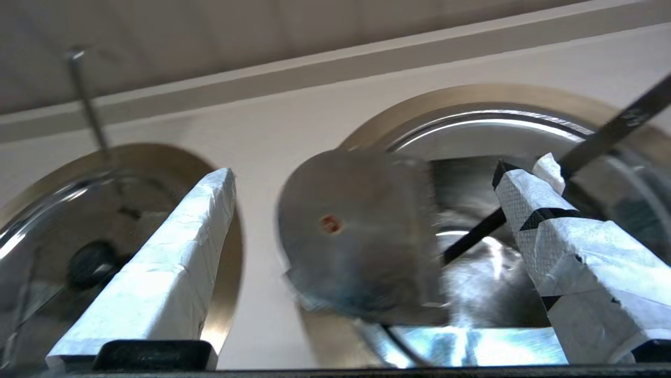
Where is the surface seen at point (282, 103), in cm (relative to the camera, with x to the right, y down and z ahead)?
(-5.8, -9.1, 35.6)

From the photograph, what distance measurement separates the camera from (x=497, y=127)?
28.4 centimetres

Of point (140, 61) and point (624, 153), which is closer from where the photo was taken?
point (624, 153)

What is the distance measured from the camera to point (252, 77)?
1.131 feet

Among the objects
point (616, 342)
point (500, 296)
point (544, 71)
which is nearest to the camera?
point (616, 342)

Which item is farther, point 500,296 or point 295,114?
point 295,114

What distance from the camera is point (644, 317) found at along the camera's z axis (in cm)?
6.2

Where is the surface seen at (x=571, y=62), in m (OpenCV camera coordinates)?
(0.214, -0.116, 0.306)

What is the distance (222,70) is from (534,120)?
12.17 inches

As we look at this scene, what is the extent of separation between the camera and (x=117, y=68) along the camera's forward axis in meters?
0.363

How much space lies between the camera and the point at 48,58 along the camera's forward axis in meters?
0.358

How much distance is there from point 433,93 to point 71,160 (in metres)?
0.404

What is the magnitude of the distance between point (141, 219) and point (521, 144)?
34.1 cm

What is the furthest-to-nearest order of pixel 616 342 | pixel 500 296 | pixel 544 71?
1. pixel 544 71
2. pixel 500 296
3. pixel 616 342

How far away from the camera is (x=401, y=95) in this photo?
1.080 feet

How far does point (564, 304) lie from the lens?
0.267ft

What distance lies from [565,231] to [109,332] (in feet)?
0.336

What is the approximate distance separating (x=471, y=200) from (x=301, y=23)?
22.5 cm

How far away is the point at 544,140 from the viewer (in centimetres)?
27.1

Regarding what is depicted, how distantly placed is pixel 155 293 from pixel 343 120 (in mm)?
276

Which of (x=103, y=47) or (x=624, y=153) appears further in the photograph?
(x=103, y=47)

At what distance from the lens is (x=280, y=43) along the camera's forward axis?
1.113 ft

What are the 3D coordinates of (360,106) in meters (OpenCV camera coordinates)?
(0.023, -0.082, 0.332)
